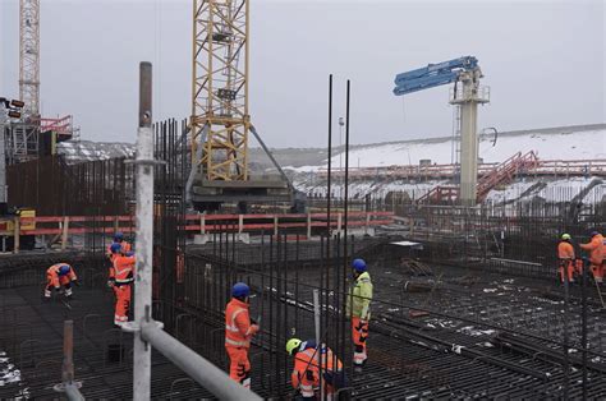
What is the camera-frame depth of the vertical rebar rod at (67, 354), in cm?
284.2
